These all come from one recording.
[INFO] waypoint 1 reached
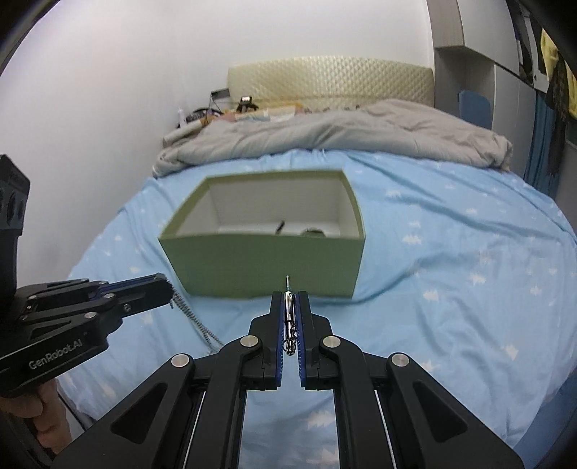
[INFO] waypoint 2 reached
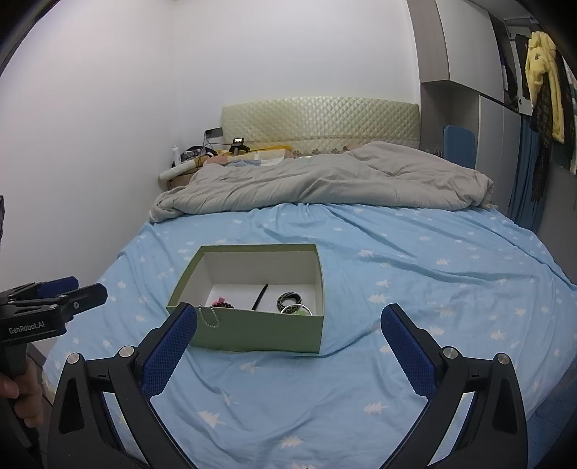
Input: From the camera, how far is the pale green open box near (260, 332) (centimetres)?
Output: Around 30.2 cm.
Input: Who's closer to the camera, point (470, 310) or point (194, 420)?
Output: Point (194, 420).
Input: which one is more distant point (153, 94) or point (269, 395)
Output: Point (153, 94) sits farther back.
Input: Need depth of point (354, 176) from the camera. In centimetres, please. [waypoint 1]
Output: Somewhere near 53.2 cm.
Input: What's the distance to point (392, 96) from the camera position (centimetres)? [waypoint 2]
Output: That's 148.2 cm.
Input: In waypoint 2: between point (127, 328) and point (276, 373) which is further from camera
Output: Point (127, 328), I'd say.
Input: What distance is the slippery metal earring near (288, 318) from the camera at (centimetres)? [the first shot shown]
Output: The camera is 10.5 cm from the slippery metal earring near (288, 318).
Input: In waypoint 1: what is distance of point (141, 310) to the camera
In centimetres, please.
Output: 11.0 cm.
